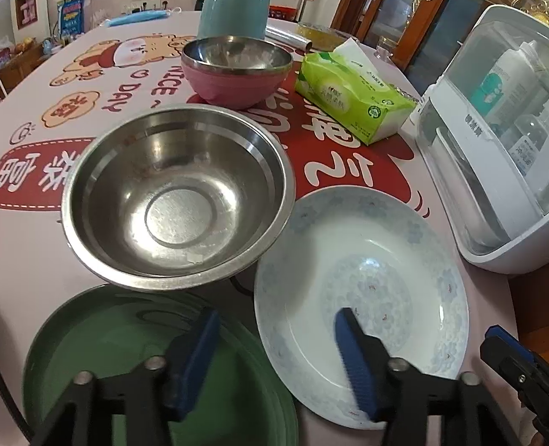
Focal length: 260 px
**Please report the distance between the lens and point (370, 144).**
295mm.

**Determine the distance from point (258, 250) to point (277, 349).**
57mm.

**how far is it point (93, 136) to point (236, 432)**
293mm.

**Which is the closer of the two, point (236, 432) or point (93, 136)?**
Point (236, 432).

**closest to cam between point (224, 337) and point (253, 270)?**
Point (224, 337).

**is point (277, 349) closer than 53mm to the camera
True or false?**
False.

